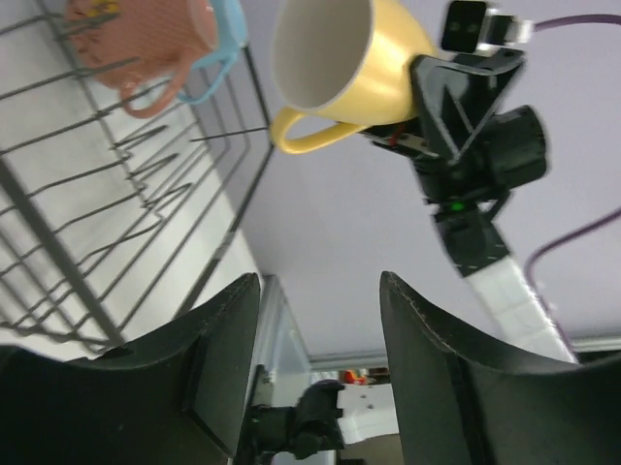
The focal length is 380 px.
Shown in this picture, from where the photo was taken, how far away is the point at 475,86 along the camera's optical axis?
0.272 metres

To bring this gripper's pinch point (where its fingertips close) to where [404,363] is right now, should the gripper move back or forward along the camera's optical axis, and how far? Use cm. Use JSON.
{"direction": "back", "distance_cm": 4.6}

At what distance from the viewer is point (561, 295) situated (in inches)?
30.59

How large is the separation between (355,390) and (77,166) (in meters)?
0.453

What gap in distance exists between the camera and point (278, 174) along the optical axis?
0.665 meters

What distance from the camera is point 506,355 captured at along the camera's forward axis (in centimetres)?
6.8

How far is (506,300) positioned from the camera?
1.352 feet

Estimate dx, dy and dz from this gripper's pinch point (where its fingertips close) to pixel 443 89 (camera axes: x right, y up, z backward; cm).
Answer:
(8.4, 11.4, -9.9)

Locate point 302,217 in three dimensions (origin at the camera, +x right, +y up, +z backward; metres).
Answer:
(-0.025, 0.029, -0.714)

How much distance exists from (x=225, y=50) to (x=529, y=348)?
1.566 ft

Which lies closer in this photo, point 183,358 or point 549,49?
point 183,358

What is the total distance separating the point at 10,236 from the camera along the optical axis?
0.846ft

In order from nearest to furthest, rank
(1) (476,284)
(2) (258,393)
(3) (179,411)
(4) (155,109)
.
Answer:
(3) (179,411)
(4) (155,109)
(1) (476,284)
(2) (258,393)

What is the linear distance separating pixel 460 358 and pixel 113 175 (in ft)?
1.250

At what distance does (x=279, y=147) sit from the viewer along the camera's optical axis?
0.264 m

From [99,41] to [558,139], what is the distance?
0.622 meters

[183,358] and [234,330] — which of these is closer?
[183,358]

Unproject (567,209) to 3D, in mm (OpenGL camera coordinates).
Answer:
(438, 41, -654)

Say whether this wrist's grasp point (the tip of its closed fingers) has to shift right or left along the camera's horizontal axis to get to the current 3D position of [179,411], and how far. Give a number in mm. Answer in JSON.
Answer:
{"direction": "left", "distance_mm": 25}

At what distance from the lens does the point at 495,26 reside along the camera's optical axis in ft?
1.058

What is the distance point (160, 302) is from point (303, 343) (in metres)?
0.560

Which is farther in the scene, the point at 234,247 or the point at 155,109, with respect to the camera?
the point at 234,247

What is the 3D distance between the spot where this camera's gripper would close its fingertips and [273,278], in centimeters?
65.8

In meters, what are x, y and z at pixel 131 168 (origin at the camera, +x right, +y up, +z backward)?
(-0.193, 0.068, -0.394)

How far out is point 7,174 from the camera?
5.95 inches

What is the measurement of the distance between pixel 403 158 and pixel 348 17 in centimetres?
42.7

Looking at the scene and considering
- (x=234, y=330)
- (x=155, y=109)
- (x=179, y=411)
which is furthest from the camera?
(x=155, y=109)
